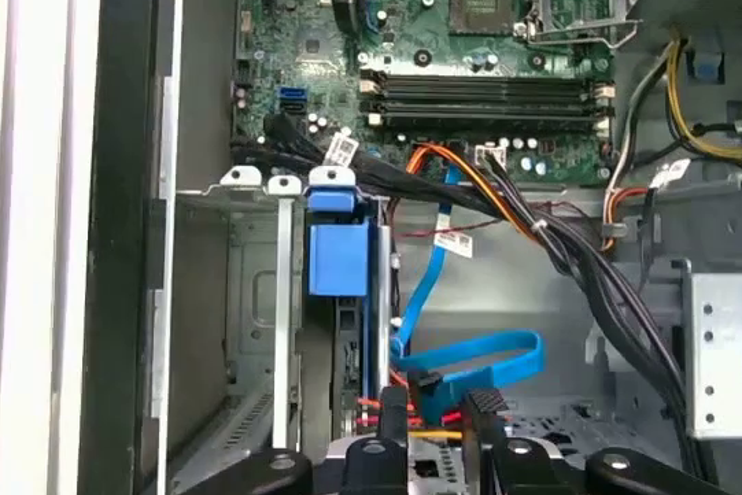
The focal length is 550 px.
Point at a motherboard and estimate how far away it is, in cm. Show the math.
Position in the image: (443, 4)
Edge pixels: (239, 7), (635, 28)
Apparent span = √((635 - 239)² + (28 - 7)²) = 397 px
Physical span ≈ 25.5 cm
Distance = focal length × physical span / apparent span = 550 × 25.5 / 397 = 35.3 cm
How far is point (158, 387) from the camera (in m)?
0.186
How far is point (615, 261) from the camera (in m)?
0.328
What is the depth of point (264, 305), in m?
0.353
